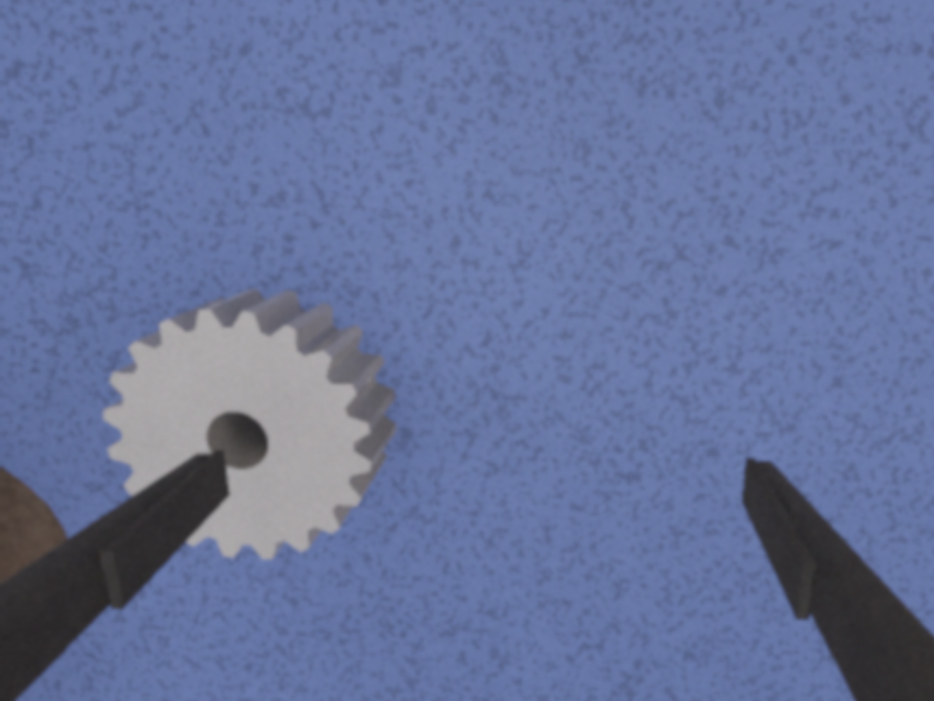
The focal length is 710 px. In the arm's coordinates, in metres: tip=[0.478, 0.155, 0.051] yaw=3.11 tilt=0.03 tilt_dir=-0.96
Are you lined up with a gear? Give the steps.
Gear: pixel (271, 389)
Where the gripper would land: (503, 412)
Error right in the picture ≈ -0.047 m
Error up in the picture ≈ 0.014 m
Picture right, in the arm's axes = (cos(yaw), sin(yaw)) = (cos(3.11), sin(3.11)) = (-1.000, 0.032)
Picture up, in the arm's axes = (-sin(yaw), cos(yaw)) = (-0.032, -1.000)
Move = error right · picture right + error up · picture up = -0.047 · (-1.000, 0.032) + 0.014 · (-0.032, -1.000) = (0.047, -0.016) m
Goal = tip + move = (0.478, 0.155) + (0.047, -0.016) = (0.525, 0.139) m
Length of the move = √(0.047² + (-0.016)²) = 0.050 m
Lined up (within 0.02 m)? 0.050 ≥ 0.02, so no
